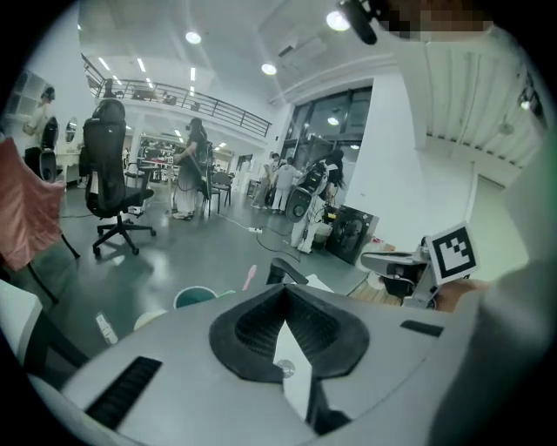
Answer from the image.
- point [217, 124] range from camera: 412cm
- more remote of point [180, 217] and point [197, 281]: point [180, 217]
- camera distance point [340, 253] minus point [198, 172]: 49cm
- distance camera to point [305, 152]: 400cm
- point [172, 278] distance from viewpoint: 76cm
